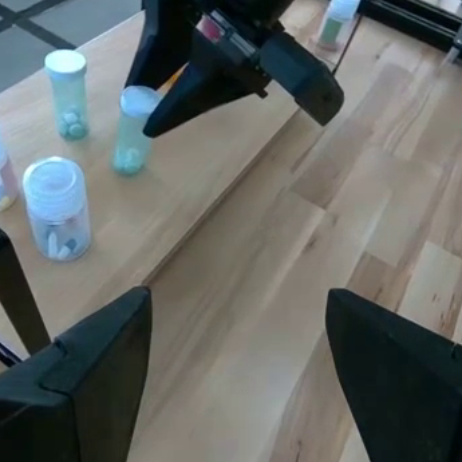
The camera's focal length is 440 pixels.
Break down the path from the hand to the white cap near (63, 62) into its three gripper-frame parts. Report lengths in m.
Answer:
0.106 m left, then 0.064 m up, then 0.209 m forward
